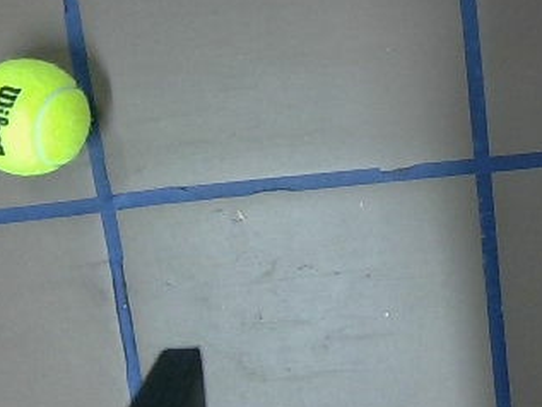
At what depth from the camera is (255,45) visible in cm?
49.0

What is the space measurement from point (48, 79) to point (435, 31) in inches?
8.83

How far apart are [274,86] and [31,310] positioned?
21.9cm

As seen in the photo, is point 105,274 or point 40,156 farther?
point 105,274

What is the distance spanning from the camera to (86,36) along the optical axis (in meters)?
0.506

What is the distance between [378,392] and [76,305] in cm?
20.5

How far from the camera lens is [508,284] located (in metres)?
0.495

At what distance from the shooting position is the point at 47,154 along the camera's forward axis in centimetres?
47.1

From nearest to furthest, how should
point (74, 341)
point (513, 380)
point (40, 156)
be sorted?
1. point (40, 156)
2. point (513, 380)
3. point (74, 341)

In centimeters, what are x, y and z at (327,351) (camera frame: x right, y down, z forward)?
(3.7, 9.6, 52.6)

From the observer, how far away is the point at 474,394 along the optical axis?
0.515m

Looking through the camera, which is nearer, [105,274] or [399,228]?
[399,228]

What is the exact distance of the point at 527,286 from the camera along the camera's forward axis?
0.493 m

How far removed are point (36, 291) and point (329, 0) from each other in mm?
267

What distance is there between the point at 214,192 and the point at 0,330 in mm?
173

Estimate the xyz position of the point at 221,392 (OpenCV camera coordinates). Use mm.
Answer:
(-32, 124, 544)

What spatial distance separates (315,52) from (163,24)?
0.094m

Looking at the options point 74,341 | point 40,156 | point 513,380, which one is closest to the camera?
point 40,156

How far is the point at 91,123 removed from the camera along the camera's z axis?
518 millimetres

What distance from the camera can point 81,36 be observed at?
1.663 ft

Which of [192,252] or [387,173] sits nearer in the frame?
[387,173]

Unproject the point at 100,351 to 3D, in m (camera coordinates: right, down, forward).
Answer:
(-0.110, 0.097, 0.552)

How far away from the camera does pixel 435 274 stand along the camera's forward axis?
1.646 ft
